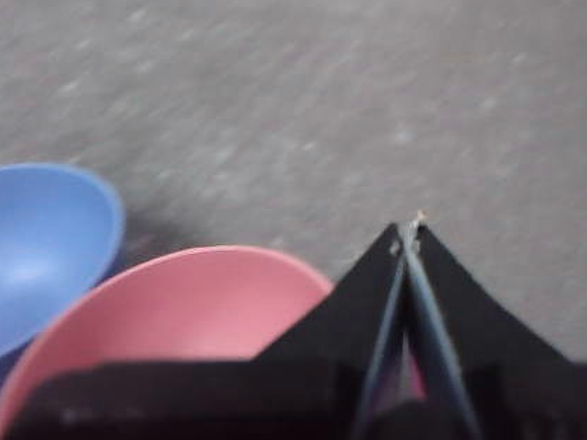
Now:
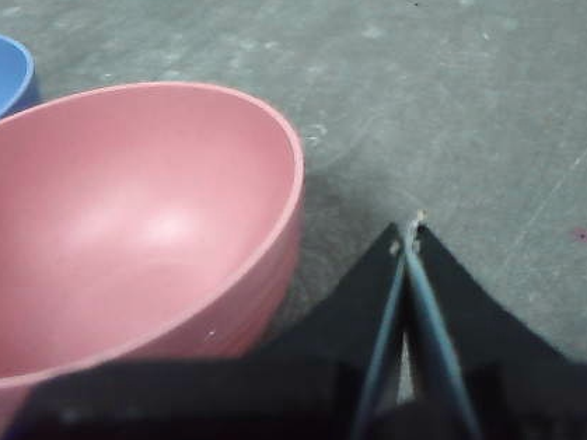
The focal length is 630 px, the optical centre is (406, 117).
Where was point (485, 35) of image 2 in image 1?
[504, 147]
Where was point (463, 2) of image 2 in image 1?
[485, 104]
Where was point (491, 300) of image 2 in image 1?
on the gripper
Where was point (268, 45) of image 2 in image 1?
[307, 147]
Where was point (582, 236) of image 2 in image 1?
hidden
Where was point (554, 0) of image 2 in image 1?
[569, 108]
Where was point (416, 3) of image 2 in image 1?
[442, 103]
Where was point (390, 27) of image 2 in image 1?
[418, 131]
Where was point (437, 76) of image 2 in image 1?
[460, 195]
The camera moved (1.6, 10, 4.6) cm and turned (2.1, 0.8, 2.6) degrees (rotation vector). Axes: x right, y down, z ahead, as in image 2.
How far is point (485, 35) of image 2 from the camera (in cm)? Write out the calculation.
Same point in image 1: (504, 147)
Lens distortion: small
Corrected for the turn = (504, 147) rotated by (-2.1, -0.8, -2.6) degrees = (497, 166)
Parallax in y = 166 − 35 = 131 px
Pixels from centre = 166 − 117 = 49 px
Depth = (focal length × move down − pixels from centre × move ahead) / parallax = (630 × 10 − 49 × 4.6) / 131 = (6300 − 225.4) / 131 = 6074.6 / 131 = 46.4 cm
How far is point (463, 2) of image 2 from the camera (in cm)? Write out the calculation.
Same point in image 1: (485, 104)
Lens distortion: small
Corrected for the turn = (485, 104) rotated by (-2.1, -0.8, -2.6) degrees = (476, 124)
Parallax in y = 124 − 2 = 122 px
Pixels from centre = 124 − 117 = 7 px
Depth = (focal length × move down − pixels from centre × move ahead) / parallax = (630 × 10 − 7 × 4.6) / 122 = (6300 − 32.2) / 122 = 6267.8 / 122 = 51.4 cm
